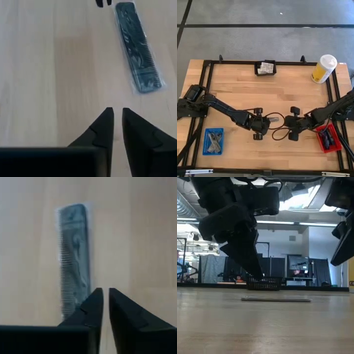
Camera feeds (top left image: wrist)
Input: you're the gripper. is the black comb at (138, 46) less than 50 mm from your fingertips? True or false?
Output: false
